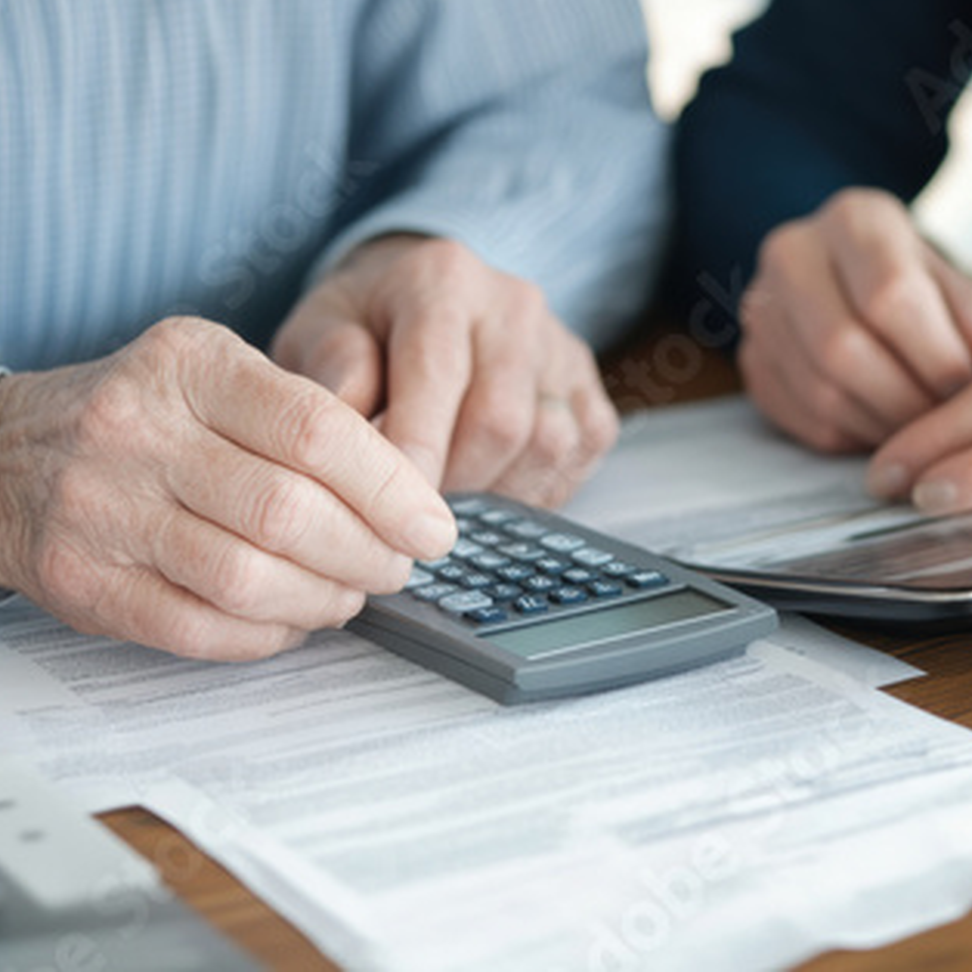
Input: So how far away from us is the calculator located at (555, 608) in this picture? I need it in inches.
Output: About 31.6 in.
